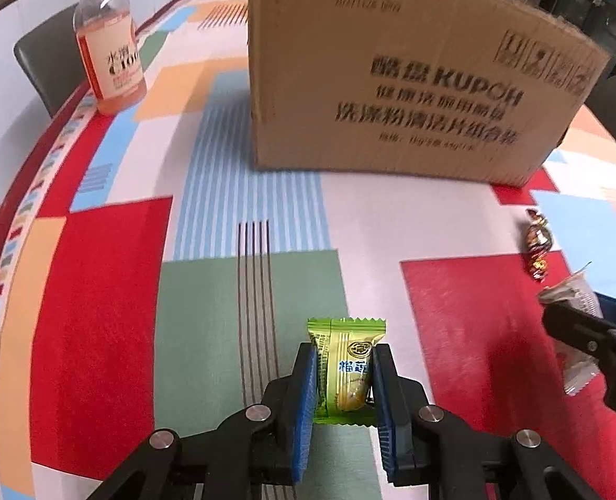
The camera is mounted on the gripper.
### Say the depth of the surface at column 393, row 160.
Options: 8.6 inches | 6.1 inches
8.6 inches

### Is the tablecloth seen at column 102, row 283 at less than 2.8 inches from the camera?
Options: No | Yes
No

### What's the distance from my viewpoint to the cardboard box seen at column 400, row 89?
Options: 6.6 inches | 3.1 inches
6.6 inches

### I'd like to know which is nearer the camera: the surface at column 276, row 75 or the surface at column 398, row 263.
Options: the surface at column 276, row 75 | the surface at column 398, row 263
the surface at column 276, row 75

### Is the surface at column 373, row 0 located more distant from the camera compared to the surface at column 374, row 145?
Options: No | Yes
No

### How far off is the surface at column 313, row 354 from whoever took this picture?
Options: 4.4 inches | 8.8 inches | 35.9 inches | 17.8 inches
4.4 inches

### From where this photo was taken, how far away is the surface at column 362, row 63?
Options: 24.0 inches | 3.1 inches | 6.1 inches | 12.1 inches
6.1 inches

